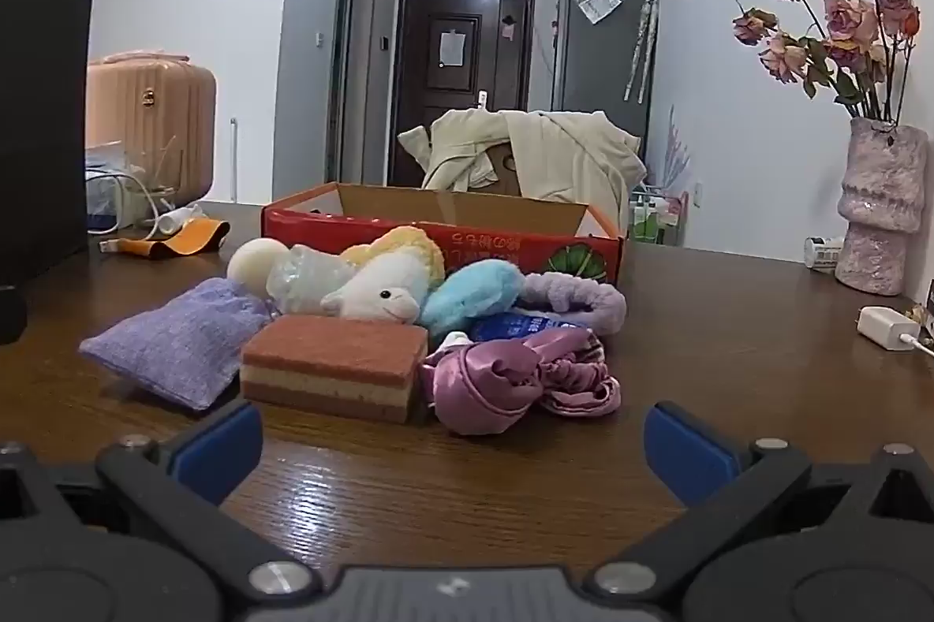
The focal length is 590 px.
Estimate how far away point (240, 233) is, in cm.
72.8
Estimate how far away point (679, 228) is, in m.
2.208
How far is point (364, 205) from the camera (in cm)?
73.6
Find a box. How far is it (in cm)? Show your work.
Position in the image: (587, 244)
Edges: (261, 219), (621, 242)
Size in the image = √((621 − 261)² + (242 − 219)²) = 361 px
Actual size ≈ 32.2 cm
Depth = focal length × actual size ÷ size in the image = 590 × 32.2 ÷ 361 = 52.6 cm
